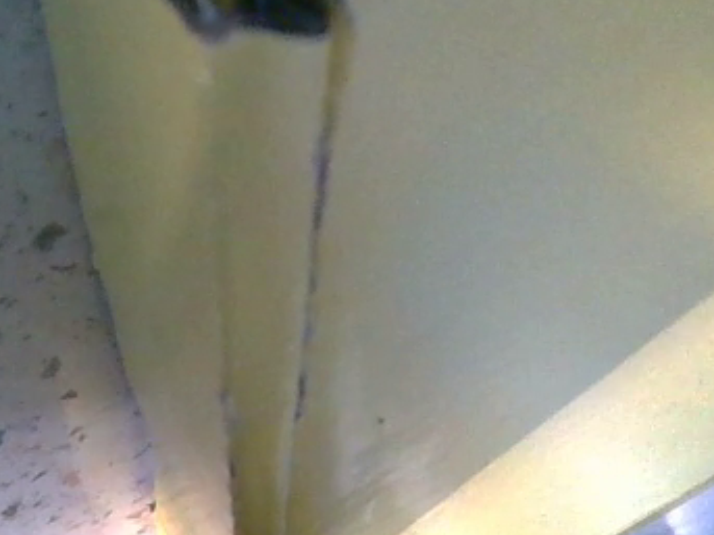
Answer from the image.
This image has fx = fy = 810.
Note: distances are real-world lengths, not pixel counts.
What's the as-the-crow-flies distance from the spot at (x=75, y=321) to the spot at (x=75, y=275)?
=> 0.7 centimeters
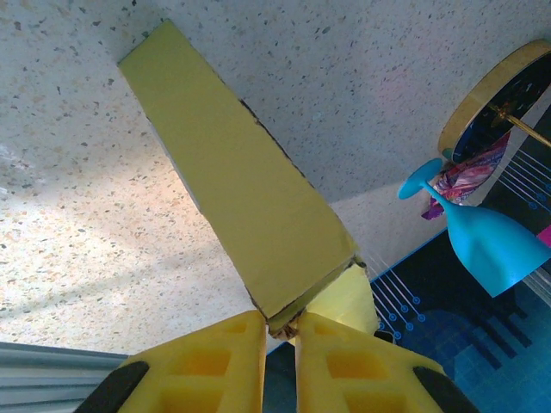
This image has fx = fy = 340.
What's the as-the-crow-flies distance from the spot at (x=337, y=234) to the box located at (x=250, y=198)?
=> 2.8 centimeters
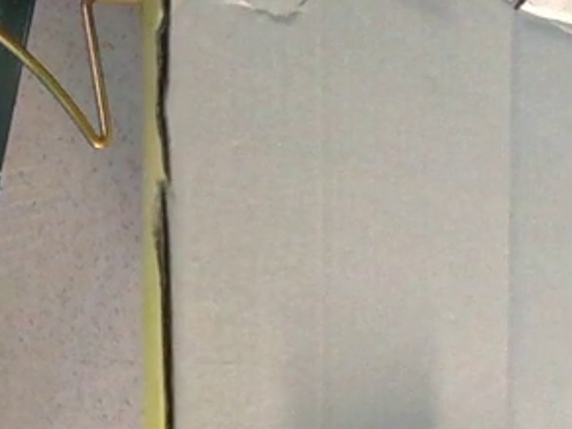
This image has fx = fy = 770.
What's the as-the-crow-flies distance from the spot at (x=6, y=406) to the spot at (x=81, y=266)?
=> 20.7 centimeters
